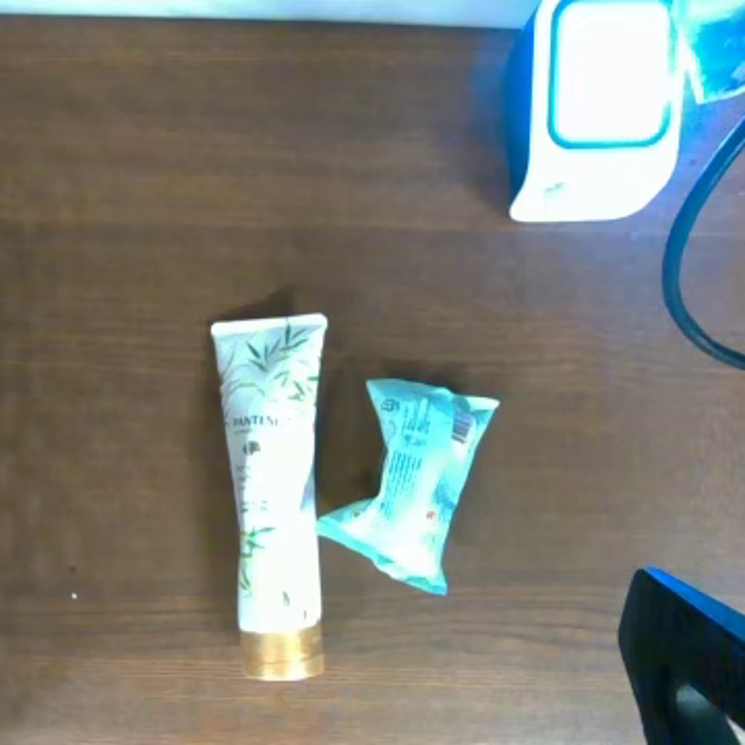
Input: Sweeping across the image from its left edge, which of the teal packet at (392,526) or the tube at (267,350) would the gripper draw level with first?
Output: the tube
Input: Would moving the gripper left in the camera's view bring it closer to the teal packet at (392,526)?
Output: no
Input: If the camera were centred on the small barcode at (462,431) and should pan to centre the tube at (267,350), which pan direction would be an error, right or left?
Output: right
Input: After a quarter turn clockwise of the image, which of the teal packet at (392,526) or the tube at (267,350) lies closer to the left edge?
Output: the teal packet
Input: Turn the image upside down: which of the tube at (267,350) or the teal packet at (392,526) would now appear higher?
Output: the teal packet
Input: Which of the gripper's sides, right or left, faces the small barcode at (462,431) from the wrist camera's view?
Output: right
